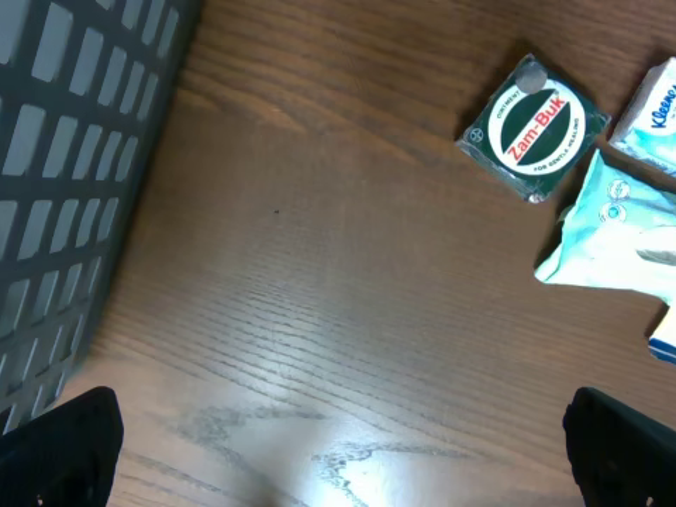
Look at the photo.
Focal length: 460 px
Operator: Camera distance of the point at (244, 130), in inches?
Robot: Maybe 11.8 inches.
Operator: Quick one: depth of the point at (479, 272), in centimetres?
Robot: About 30.0 centimetres from the camera.
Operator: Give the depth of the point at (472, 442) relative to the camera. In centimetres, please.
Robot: Looks like 30.9 centimetres.
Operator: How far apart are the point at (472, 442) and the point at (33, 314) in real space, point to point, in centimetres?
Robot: I get 27.2 centimetres.
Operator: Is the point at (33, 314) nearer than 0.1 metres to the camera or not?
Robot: no
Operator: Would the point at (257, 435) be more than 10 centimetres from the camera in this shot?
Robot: yes
